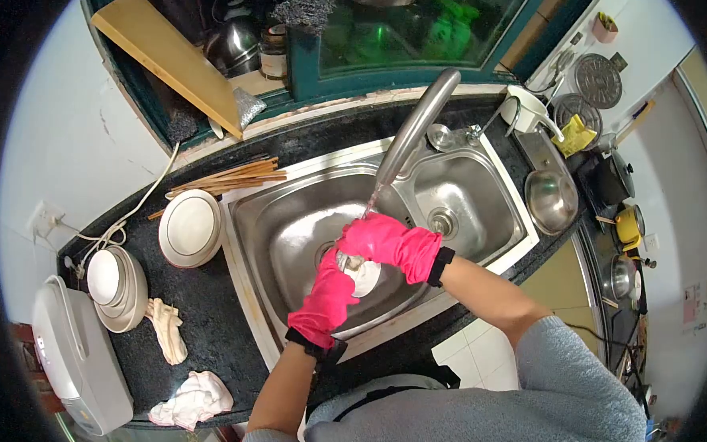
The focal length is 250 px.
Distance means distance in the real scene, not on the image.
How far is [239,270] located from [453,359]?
136.9 cm

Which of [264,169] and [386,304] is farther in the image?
[386,304]

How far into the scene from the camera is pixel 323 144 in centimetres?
56.1

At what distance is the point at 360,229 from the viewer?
404 millimetres

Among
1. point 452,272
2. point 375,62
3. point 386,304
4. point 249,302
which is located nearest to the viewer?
point 452,272

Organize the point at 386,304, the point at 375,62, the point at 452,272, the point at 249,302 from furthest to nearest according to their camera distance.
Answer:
1. the point at 386,304
2. the point at 375,62
3. the point at 249,302
4. the point at 452,272

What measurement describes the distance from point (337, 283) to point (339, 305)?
0.039 metres

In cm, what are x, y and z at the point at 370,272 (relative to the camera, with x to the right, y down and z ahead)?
(3.5, 11.0, 51.2)

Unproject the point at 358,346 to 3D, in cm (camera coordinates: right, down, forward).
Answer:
(0.6, 24.2, 42.8)

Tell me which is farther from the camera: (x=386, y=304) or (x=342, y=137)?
(x=386, y=304)

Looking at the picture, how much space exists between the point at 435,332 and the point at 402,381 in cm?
12.8

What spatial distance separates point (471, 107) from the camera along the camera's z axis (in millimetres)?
651

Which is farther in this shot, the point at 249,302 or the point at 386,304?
the point at 386,304

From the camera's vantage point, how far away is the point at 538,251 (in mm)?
552

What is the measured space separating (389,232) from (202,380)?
0.489 m

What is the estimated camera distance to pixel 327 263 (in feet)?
1.458

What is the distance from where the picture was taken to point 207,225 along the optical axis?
0.394 m

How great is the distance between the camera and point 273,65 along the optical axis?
1.503ft

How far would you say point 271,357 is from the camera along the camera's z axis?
39.8 cm

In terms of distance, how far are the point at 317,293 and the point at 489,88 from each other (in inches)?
31.30

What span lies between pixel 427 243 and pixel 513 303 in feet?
0.526

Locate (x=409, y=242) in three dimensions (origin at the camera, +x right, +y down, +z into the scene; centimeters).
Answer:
(8.6, 3.3, 37.2)

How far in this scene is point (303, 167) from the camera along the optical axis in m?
0.528
